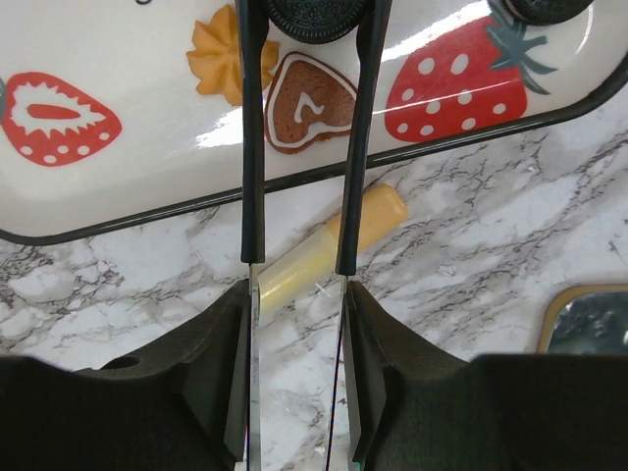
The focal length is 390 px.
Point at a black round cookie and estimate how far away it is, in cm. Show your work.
Pixel: (314, 15)
Endpoints: (272, 22), (359, 22)
Size in the image = 359 - 272 = 87 px
Actual size ≈ 3.1 cm
Depth = focal length × actual size / size in the image = 390 × 3.1 / 87 = 13.9 cm
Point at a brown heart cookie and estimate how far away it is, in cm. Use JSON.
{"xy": [309, 103], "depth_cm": 18.4}
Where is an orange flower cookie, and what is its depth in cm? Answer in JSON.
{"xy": [221, 64], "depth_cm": 17.9}
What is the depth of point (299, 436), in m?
0.271
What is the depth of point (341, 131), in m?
0.189
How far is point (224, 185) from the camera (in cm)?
20.7
